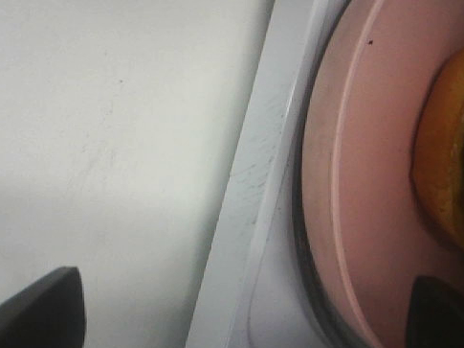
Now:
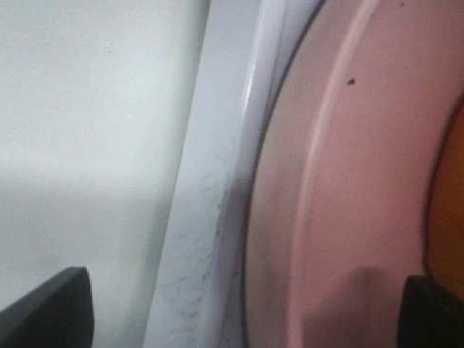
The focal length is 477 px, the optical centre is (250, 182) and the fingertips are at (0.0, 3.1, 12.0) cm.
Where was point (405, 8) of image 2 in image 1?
out of view
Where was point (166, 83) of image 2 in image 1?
[240, 41]
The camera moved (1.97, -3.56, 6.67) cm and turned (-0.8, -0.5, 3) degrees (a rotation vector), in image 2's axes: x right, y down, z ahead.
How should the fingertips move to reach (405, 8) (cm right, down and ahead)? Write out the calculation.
Match in image 1: out of view, so can't triangulate
Depth by eye: about 13.4 cm
Right of the camera = (x - centre x) * depth / focal length = (405 - 250) * 13.4 / 477 = 4.4 cm
Down from the camera = (y - centre y) * depth / focal length = (8 - 182) * 13.4 / 477 = -4.9 cm
Offset = (right, down, depth) - fingertips = (4.4, -4.9, 13.4) - (0.0, 3.1, 12.0) = (4.4, -8.0, 1.4) cm
Between the fingers? no
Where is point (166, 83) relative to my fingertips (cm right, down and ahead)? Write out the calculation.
Match in image 1: (240, 41)
Lens distortion: small
Without the rotation = (240, 41) rotated by (0.8, 0.5, -3) degrees = (237, 34)
Disparity in x = 237 - 166 = 71 px
Pixels from centre = 237 - 250 = -13 px
Depth = (focal length * move right - pixels from centre * move ahead) / disparity = (477 * 1.97 - (-13) * 6.67) / 71 = (939.69 - (-86.71)) / 71 = 1026.4 / 71 = 14.5 cm
Right of the camera = (x - centre x) * depth / focal length = (166 - 250) * 14.5 / 477 = -2.6 cm
Down from the camera = (y - centre y) * depth / focal length = (83 - 182) * 14.5 / 477 = -3.0 cm
Offset = (right, down, depth) - fingertips = (-2.6, -3.0, 14.5) - (0.0, 3.1, 12.0) = (-2.6, -6.1, 2.5) cm
Between the fingers? no
